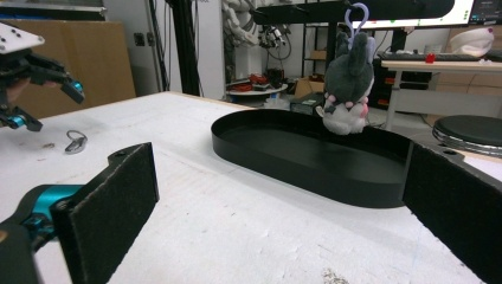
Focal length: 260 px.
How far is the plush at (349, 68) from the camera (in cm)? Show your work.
Actual size ≈ 12.7 cm
Edge pixels: (337, 134), (357, 33)
Apparent size = √((357 - 337)² + (134 - 33)²) = 103 px
Distance from the camera = focal length · actual size / apparent size = 260 · 12.7 / 103 = 32.1 cm
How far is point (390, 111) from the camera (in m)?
1.674
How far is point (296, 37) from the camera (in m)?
3.283
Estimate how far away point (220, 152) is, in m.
0.353
